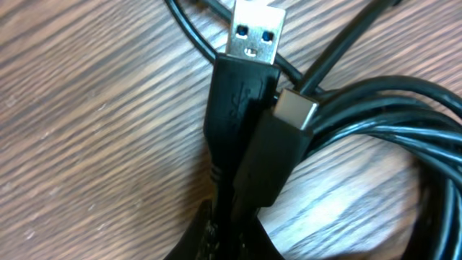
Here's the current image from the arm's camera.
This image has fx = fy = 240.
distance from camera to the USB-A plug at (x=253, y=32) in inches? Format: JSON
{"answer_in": 2.5}
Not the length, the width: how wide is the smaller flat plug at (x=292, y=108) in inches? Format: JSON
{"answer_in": 0.5}
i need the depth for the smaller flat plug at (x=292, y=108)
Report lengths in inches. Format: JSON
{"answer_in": 2.4}
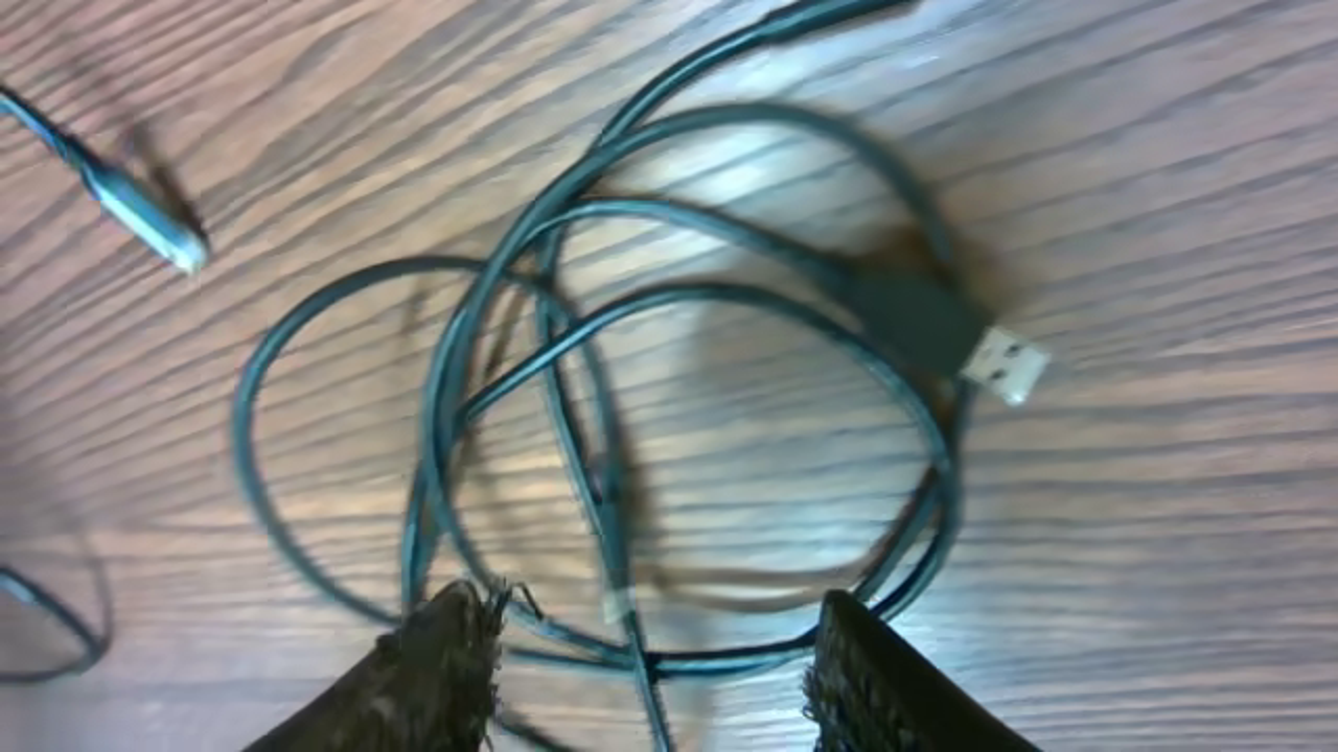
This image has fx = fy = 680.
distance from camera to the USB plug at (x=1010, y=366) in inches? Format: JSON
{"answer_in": 5.5}
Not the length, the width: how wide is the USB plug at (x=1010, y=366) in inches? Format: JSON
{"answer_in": 0.6}
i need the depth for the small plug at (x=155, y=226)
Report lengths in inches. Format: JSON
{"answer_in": 7.8}
